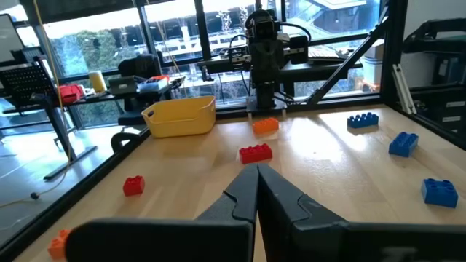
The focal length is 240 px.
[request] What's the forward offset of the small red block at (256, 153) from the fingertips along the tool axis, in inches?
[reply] Approx. 13.9 in
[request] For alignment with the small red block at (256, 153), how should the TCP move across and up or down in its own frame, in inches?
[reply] Right by 1.3 in / down by 6.0 in
